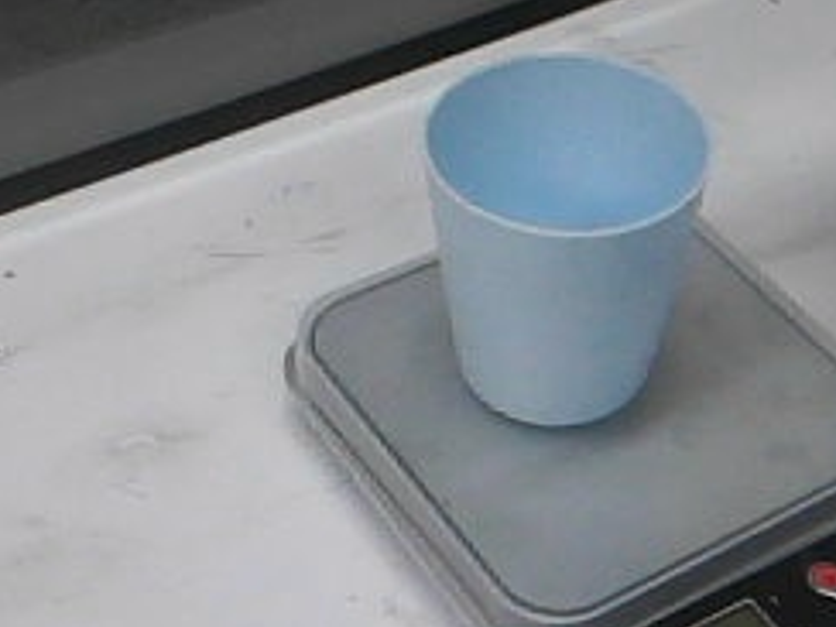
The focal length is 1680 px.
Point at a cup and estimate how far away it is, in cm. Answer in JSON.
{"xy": [563, 155], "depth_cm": 46.4}
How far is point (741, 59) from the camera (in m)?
0.671
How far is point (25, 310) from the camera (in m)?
0.560
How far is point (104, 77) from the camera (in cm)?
58.2
